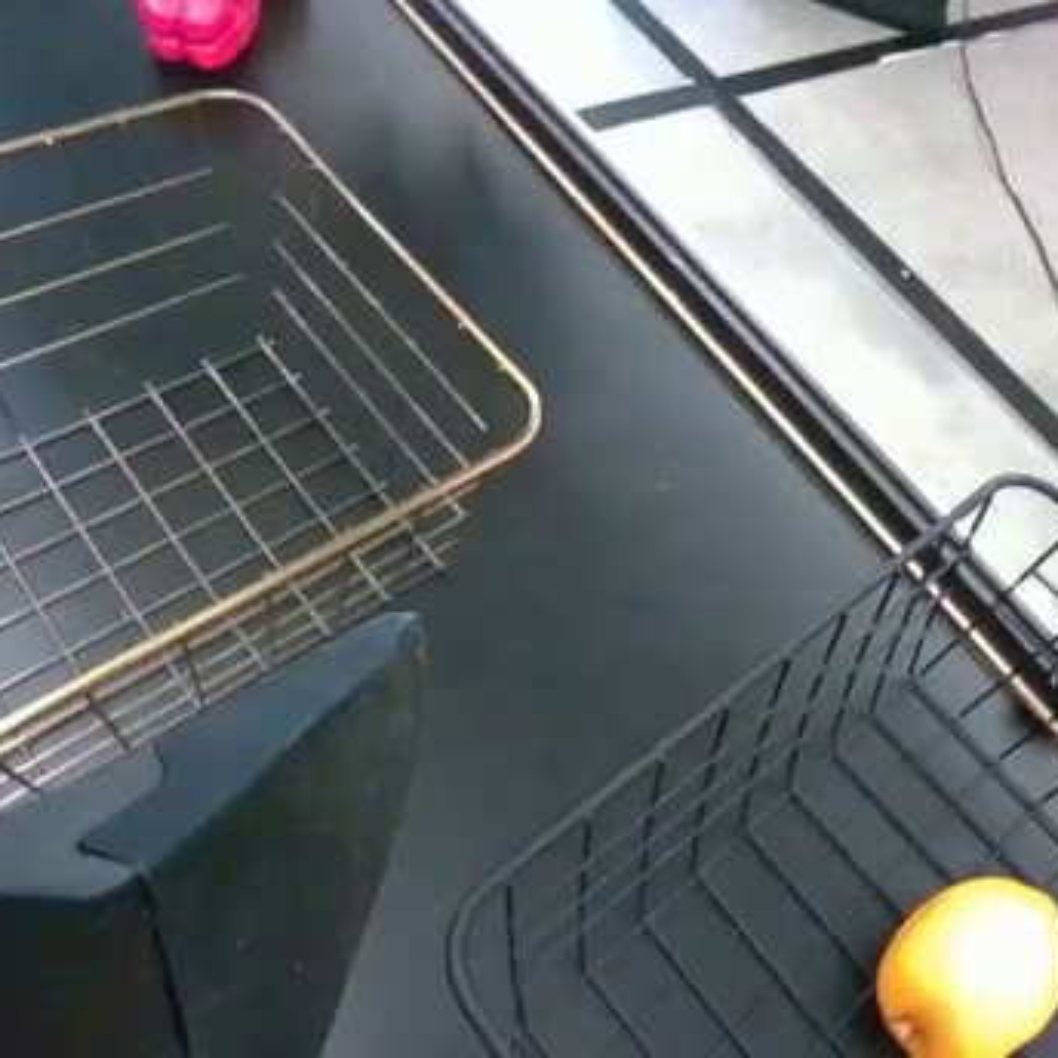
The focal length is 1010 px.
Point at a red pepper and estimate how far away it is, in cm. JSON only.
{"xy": [182, 16], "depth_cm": 56.3}
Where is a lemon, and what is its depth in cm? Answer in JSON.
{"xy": [976, 951], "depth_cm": 35.5}
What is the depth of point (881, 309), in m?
1.837
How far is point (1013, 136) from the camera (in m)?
2.242
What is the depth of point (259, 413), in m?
0.478
